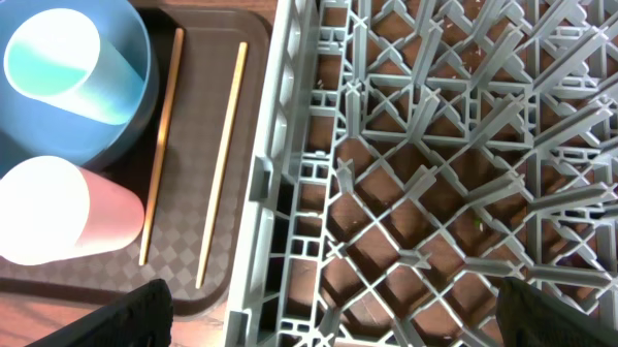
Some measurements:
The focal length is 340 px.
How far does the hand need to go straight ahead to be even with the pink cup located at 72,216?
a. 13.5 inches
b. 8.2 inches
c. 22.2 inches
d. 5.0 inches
d.
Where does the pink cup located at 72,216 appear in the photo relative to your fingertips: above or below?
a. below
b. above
b.
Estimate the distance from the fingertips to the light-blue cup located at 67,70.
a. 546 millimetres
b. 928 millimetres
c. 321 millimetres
c.
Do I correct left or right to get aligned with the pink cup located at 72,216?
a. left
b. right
a.
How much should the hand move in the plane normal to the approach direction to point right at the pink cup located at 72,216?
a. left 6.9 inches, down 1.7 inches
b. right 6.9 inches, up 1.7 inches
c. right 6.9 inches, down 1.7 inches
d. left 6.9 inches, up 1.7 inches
a.
